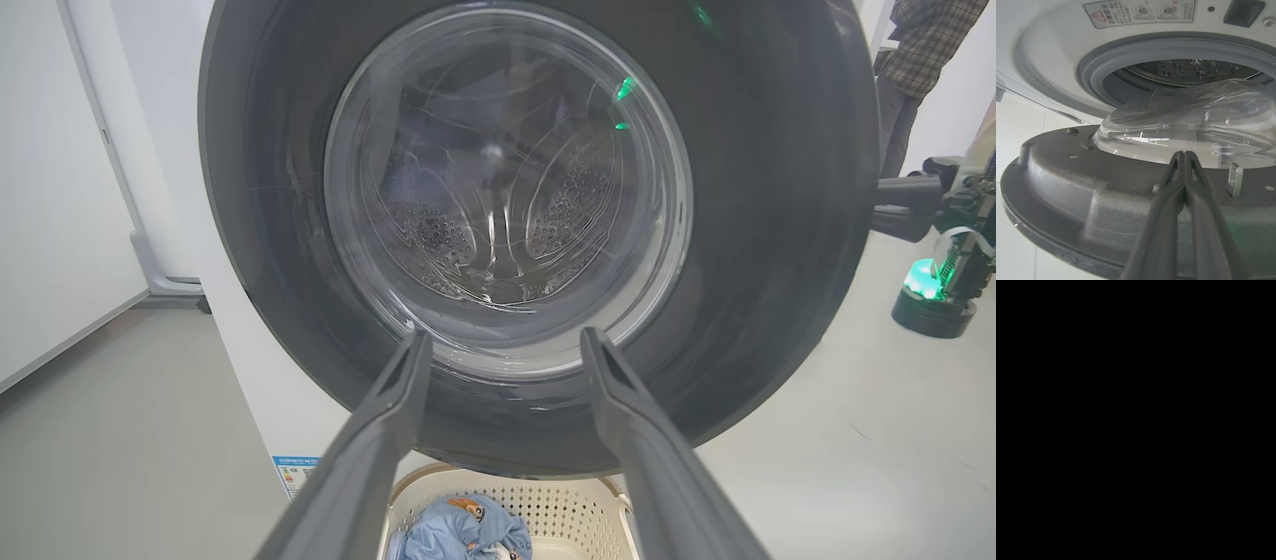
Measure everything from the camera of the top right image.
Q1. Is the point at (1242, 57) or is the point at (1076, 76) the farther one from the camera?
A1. the point at (1076, 76)

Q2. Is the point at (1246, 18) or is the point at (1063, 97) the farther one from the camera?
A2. the point at (1063, 97)

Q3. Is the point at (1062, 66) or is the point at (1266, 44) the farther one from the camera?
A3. the point at (1062, 66)

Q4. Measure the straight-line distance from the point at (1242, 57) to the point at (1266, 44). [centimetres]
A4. 2.3 cm

